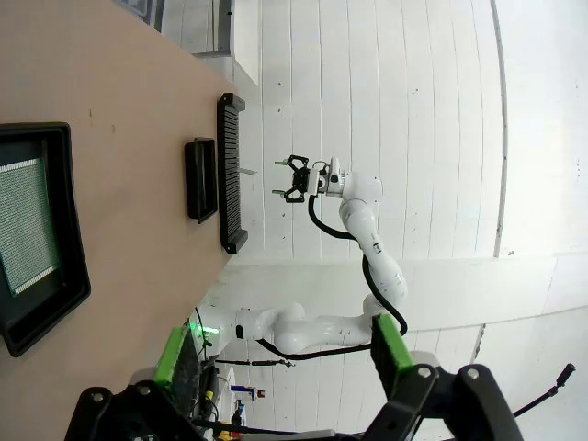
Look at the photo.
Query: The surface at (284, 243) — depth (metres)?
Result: The camera is separated from the surface at (284, 243) by 2.19 metres.
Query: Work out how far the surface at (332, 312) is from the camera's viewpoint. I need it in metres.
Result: The distance from the camera to the surface at (332, 312) comes out to 2.27 metres.
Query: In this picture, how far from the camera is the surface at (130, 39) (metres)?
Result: From the lens, the surface at (130, 39) is about 0.40 metres away.
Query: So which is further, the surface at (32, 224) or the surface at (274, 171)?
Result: Depth comparison of the surface at (32, 224) and the surface at (274, 171): the farther is the surface at (274, 171).
